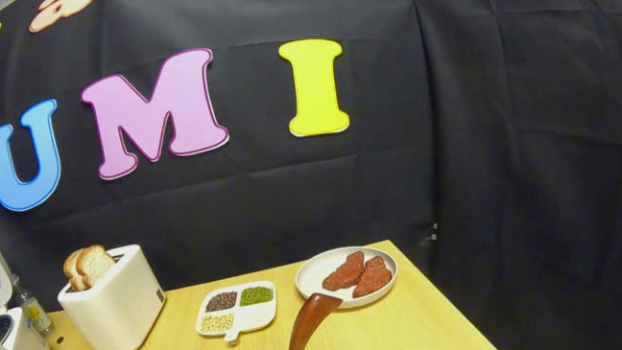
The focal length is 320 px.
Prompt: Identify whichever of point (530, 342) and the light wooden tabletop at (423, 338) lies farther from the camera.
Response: point (530, 342)

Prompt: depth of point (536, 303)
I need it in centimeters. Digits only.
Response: 54.7

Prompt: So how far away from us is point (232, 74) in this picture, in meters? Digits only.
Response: 0.720

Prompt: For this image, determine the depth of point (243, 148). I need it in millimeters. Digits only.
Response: 748

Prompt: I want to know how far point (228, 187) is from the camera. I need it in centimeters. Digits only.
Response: 75.1

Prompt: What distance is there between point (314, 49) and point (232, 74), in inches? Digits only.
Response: 8.6

